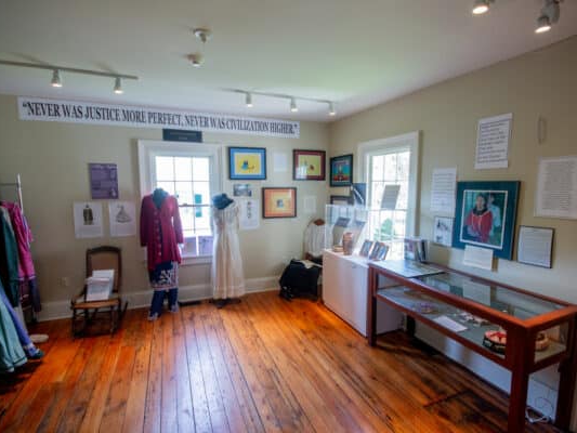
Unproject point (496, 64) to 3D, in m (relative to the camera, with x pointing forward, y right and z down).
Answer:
(2.17, 1.55, -1.13)

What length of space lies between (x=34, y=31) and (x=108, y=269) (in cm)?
249

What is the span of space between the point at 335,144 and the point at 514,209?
2640 mm

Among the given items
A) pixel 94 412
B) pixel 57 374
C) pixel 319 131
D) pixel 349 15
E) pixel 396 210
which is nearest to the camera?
pixel 349 15

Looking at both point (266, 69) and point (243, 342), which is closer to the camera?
point (266, 69)

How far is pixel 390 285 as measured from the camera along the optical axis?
289 centimetres

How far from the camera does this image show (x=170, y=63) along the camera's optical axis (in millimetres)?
2253

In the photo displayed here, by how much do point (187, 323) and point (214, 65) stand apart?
2656 millimetres

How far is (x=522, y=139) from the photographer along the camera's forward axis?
204 centimetres

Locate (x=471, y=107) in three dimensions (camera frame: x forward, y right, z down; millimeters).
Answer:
(2367, 1487, -883)

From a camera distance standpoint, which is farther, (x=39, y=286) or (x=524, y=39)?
(x=39, y=286)

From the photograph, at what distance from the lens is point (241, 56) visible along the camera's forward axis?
7.01 ft

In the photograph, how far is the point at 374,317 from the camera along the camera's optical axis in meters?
2.79

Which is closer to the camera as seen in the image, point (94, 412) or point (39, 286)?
point (94, 412)

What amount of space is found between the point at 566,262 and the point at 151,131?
4.08 metres

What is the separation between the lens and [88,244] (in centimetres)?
354

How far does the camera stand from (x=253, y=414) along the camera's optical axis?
2.02m

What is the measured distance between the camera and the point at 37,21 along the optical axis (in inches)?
66.3

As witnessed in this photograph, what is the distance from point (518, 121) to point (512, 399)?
1.79 metres

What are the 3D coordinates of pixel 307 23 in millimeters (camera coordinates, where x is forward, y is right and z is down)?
(1692, 114, -1105)

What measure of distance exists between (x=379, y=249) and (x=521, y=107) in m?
1.67

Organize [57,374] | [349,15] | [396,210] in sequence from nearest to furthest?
[349,15], [57,374], [396,210]

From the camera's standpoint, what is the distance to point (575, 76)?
176 cm
